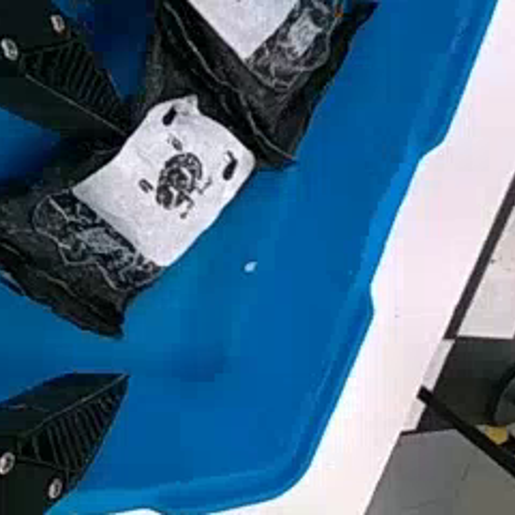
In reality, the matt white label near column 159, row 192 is 0.06 metres wide.
